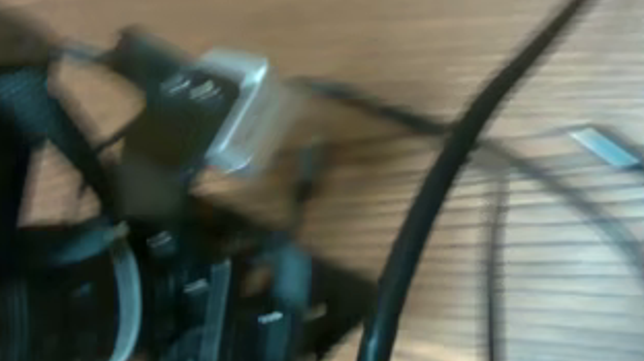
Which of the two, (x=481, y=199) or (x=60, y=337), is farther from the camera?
(x=481, y=199)

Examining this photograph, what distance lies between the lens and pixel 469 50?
35.5cm

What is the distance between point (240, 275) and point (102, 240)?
1.93 inches

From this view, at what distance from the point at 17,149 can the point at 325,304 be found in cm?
13.5

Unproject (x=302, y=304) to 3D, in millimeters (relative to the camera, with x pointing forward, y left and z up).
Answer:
(251, 7, -46)

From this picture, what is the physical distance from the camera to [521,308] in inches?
13.06

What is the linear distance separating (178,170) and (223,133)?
23 millimetres

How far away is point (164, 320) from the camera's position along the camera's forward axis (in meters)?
0.25

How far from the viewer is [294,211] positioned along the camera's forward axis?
408 mm

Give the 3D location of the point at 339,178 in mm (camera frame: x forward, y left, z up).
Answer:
(393, -11, 1)

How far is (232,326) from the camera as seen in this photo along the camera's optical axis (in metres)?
0.24

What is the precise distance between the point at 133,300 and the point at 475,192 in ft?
0.61

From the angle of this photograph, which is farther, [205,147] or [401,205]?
[401,205]

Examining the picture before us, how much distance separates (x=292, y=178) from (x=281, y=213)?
23mm

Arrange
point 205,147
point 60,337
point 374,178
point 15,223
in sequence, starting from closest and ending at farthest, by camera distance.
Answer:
point 15,223 < point 60,337 < point 205,147 < point 374,178

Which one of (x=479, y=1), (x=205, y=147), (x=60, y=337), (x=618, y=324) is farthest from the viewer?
(x=479, y=1)

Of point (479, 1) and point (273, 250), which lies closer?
point (273, 250)

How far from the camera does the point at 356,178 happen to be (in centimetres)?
38.7

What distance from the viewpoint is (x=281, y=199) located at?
0.41 metres

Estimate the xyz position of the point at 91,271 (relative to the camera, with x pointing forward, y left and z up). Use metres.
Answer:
(0.232, 0.077, -0.031)

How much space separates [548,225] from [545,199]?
1.3cm

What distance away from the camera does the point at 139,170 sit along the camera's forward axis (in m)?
0.26

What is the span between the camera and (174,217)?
252mm
